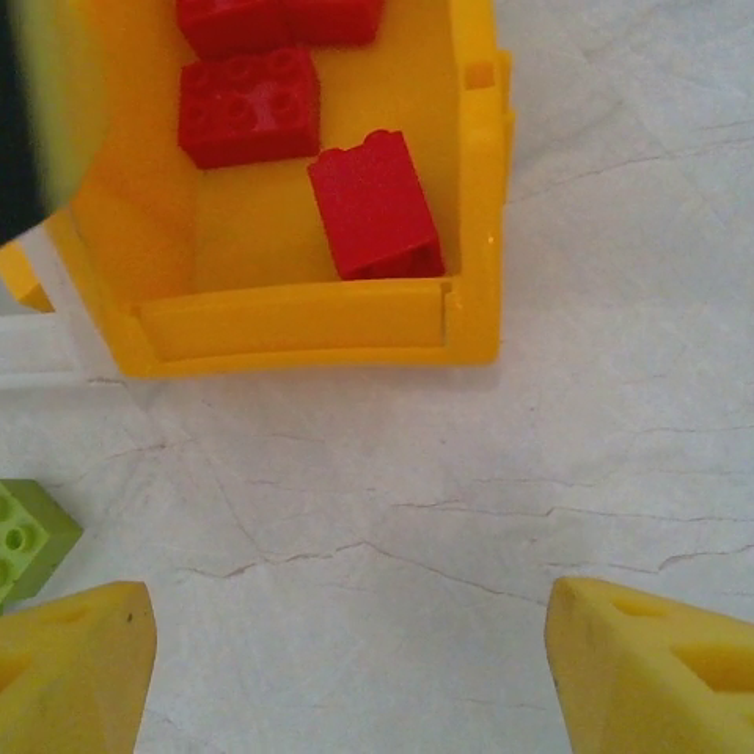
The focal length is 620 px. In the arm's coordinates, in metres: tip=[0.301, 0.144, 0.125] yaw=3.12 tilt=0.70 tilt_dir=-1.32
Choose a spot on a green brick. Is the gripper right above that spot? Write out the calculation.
Green brick: pixel (19, 534)
Where the gripper would land: (423, 556)
Gap right in the picture ≈ -0.139 m
Gap up in the picture ≈ 0.007 m
Picture right, in the arm's axes = (cos(yaw), sin(yaw)) = (cos(3.12), sin(3.12)) = (-1.000, 0.022)
Picture up, in the arm's axes = (-sin(yaw), cos(yaw)) = (-0.022, -1.000)
Move = gap right × picture right + gap up × picture up = -0.139 × (-1.000, 0.022) + 0.007 × (-0.022, -1.000) = (0.139, -0.010) m
Target = tip + move = (0.301, 0.144) + (0.139, -0.010) = (0.440, 0.134) m
Length of the move = √(0.139² + (-0.010)²) = 0.139 m
Lined up (within 0.02 m)? 0.139 ≥ 0.02, so no
